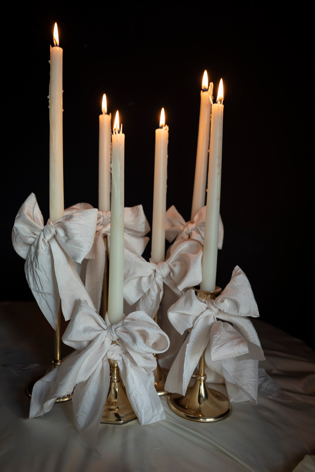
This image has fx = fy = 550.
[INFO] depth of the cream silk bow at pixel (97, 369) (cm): 73
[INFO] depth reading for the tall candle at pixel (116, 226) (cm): 73
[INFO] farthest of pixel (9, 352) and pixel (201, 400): pixel (9, 352)
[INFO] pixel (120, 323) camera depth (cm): 73
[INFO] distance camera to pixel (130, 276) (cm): 81
